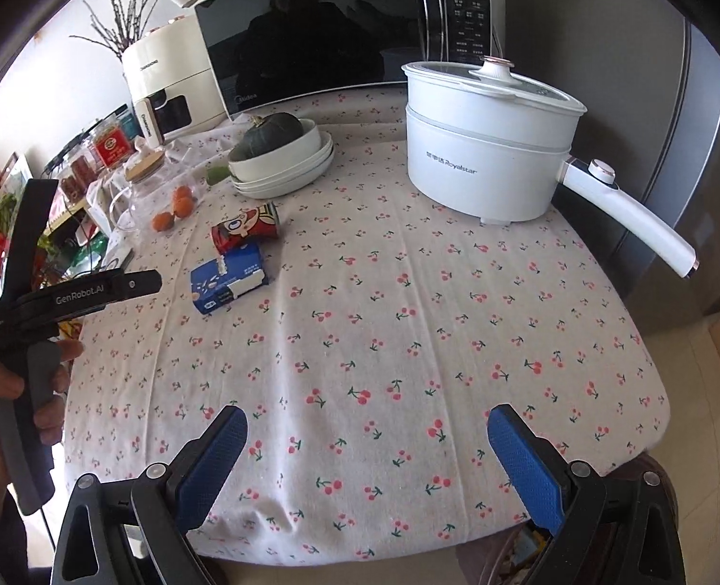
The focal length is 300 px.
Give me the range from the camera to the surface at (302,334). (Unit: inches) 10.3
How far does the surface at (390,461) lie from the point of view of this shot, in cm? 18.4
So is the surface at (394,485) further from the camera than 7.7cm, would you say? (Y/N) Y
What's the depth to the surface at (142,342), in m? 0.294
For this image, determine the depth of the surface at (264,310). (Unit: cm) 30.1
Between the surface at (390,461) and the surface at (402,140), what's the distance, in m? 0.497
